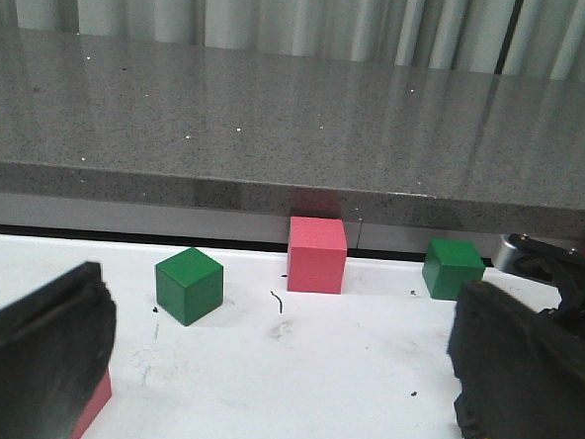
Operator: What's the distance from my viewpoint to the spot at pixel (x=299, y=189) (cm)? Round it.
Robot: 54
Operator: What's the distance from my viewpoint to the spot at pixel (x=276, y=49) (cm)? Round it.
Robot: 109
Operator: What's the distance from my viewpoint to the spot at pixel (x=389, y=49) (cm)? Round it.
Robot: 110
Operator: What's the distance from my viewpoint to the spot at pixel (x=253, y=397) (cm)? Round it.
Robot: 41
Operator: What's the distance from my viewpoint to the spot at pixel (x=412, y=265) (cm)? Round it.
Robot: 59
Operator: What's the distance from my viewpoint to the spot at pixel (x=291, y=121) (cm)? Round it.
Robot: 71
